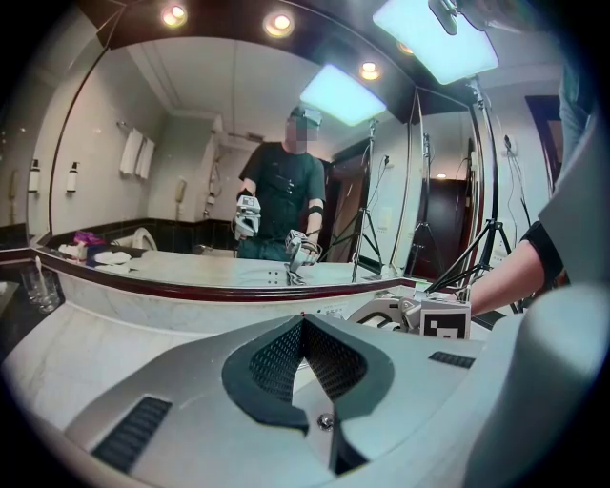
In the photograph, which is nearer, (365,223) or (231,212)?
(365,223)

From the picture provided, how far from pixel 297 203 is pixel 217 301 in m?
0.756

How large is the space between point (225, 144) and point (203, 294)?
2.296m

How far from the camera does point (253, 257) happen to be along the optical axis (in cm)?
89.4

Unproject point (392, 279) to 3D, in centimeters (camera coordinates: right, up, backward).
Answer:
(36.3, -15.0, -51.2)

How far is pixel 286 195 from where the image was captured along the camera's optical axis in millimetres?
861

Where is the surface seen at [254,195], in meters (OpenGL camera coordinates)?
(-0.284, 0.276, -0.806)

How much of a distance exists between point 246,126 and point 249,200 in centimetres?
163.3

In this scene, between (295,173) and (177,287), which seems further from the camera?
(295,173)

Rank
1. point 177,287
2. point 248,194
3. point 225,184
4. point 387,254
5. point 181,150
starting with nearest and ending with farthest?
1. point 177,287
2. point 248,194
3. point 387,254
4. point 181,150
5. point 225,184

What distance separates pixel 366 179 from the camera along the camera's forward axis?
0.777 meters

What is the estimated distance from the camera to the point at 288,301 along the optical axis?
0.329m

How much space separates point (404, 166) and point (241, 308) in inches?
47.84

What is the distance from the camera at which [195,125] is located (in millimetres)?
1092

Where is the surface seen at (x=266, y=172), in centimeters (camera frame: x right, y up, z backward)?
(-21.1, 41.5, -79.5)

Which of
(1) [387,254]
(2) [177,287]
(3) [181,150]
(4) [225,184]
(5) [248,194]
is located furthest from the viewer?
(4) [225,184]

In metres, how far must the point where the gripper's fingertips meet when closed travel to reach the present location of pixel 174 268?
0.758

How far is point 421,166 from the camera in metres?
0.695

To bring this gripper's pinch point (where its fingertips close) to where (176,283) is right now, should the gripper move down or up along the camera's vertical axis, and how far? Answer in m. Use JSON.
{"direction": "down", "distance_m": 0.032}

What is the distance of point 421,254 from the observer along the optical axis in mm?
736

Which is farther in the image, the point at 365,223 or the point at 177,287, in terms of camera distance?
the point at 365,223

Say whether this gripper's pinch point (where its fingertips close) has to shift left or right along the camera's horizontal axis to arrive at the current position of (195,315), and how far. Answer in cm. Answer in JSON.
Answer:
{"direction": "left", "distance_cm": 24.2}

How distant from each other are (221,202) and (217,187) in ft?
0.748

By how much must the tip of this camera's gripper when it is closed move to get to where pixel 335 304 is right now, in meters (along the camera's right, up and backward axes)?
(0.091, -0.134, -0.295)

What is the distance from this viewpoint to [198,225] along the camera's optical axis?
1.530m

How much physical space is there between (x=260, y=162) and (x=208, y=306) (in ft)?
2.654

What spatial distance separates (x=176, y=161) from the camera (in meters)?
1.106
